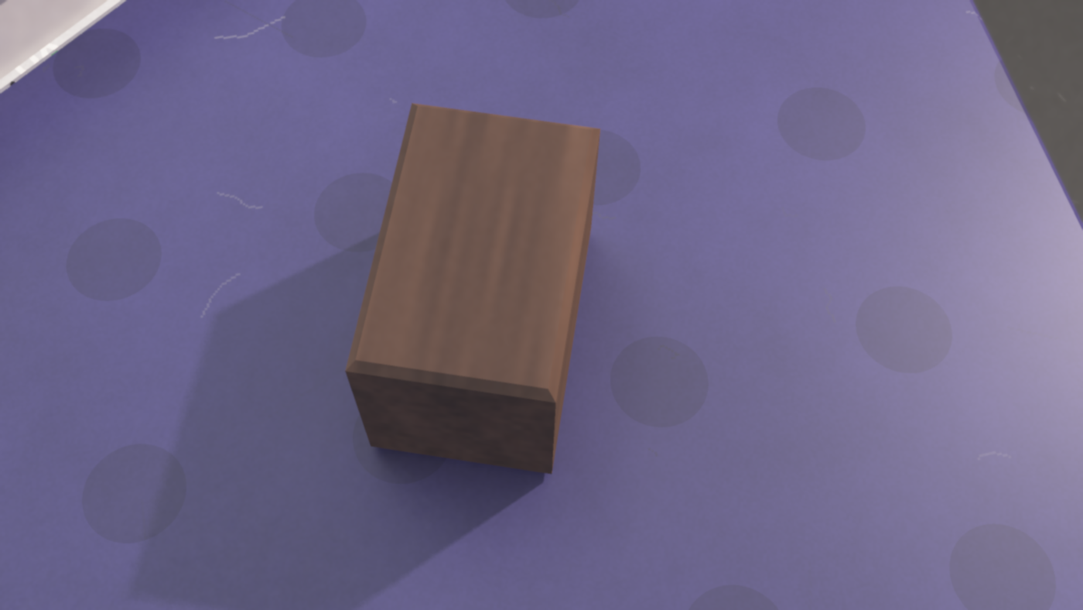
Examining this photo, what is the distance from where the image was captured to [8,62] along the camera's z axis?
254 mm

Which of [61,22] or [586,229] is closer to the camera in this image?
[586,229]

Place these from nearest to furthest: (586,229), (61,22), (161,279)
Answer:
(586,229) < (161,279) < (61,22)

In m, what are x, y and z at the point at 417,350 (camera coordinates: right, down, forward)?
(-0.019, 0.007, 0.189)

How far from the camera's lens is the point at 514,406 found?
19.1cm

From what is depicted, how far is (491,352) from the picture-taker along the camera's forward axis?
189 millimetres

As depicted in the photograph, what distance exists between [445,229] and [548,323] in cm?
2.4

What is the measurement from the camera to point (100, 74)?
258mm

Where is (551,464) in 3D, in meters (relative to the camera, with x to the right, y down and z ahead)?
(0.002, 0.028, 0.213)

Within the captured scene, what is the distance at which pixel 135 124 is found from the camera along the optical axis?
252mm

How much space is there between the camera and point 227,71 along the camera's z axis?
0.258 meters

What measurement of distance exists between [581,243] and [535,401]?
2.8 cm

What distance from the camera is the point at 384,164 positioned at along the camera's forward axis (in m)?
0.248

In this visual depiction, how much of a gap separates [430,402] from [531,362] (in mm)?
19

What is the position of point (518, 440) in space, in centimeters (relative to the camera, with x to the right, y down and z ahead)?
(-0.4, 2.3, 20.5)

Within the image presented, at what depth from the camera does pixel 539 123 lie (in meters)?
0.208

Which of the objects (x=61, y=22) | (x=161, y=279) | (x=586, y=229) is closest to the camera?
(x=586, y=229)

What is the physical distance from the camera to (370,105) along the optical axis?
25.5 centimetres

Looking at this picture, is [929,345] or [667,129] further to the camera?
[667,129]

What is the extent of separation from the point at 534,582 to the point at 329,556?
3.6 cm

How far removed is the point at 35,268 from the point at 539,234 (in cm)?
10.6

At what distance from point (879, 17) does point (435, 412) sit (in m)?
0.139
